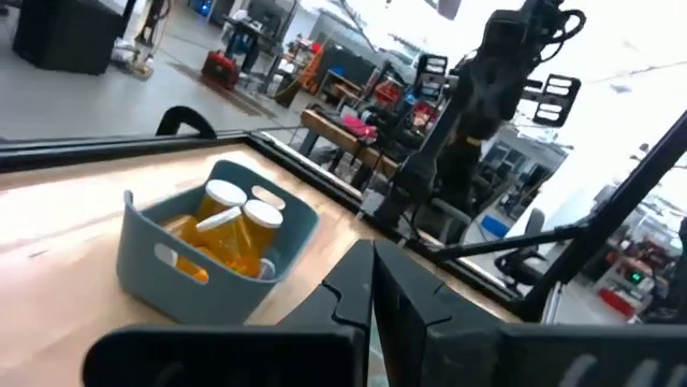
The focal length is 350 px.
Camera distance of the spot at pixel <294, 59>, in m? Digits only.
5.07
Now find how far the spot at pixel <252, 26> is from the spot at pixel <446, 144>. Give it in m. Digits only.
5.19
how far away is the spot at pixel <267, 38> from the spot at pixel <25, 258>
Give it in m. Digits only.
5.42
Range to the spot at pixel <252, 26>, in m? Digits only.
5.04
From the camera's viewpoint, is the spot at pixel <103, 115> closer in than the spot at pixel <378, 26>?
yes
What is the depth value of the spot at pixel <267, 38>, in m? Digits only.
5.07
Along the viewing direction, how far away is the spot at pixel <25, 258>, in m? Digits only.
0.27
